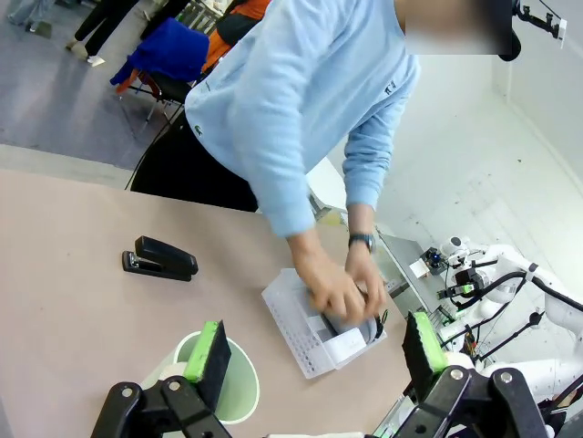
Less than 4 feet between the lens and the spot at (x=76, y=110)? Return a boolean.
False
If I drew a straight line from the spot at (x=424, y=99) to the spot at (x=76, y=110), how long would it be in feet? Just the number.
9.2
How much more distant than the spot at (x=157, y=205) is the spot at (x=533, y=196) in feet? Just the number.
6.5
Which one's nearer, the spot at (x=275, y=187) or the spot at (x=424, y=99)?
spot at (x=275, y=187)
Estimate the true distance between the spot at (x=275, y=187) and the spot at (x=157, y=205). In feet, please. Just the number.
0.8
In the actual world, the spot at (x=538, y=331) is how far from the spot at (x=533, y=196) in feet? Just the number.
4.2
please estimate depth for the spot at (x=538, y=331)
In feet, please. Just the number.
7.8
